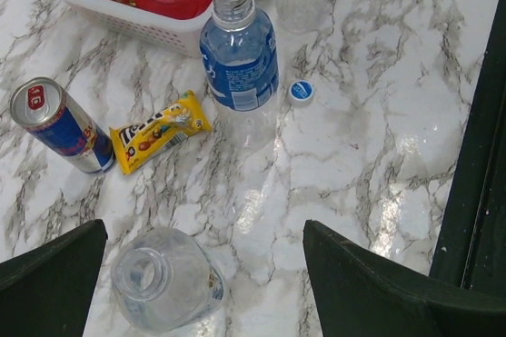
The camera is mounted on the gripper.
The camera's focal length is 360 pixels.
Question: Taking the white bottle cap at pixel x=301, y=91 as the fixed target, in which direction, right or left, must the yellow snack packet at pixel x=137, y=143 travel within the frame?
Answer: right

Question: In the image, should the white bottle cap at pixel x=301, y=91 move up or down to reach the yellow snack packet at pixel x=137, y=143?
Answer: down

